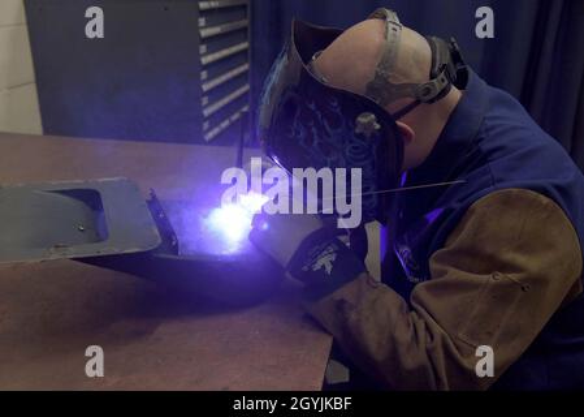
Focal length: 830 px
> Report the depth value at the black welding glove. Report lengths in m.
It's about 1.29 m away.
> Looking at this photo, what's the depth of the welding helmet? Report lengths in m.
Looks like 1.26 m.
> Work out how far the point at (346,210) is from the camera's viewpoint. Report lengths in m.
1.35 m.
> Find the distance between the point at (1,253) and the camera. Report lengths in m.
I'd estimate 1.13 m.
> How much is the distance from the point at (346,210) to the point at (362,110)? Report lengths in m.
It comes to 0.19 m.
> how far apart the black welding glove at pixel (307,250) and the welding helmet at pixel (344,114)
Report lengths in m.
About 0.22 m.
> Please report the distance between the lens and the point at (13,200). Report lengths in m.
Maybe 1.26 m.
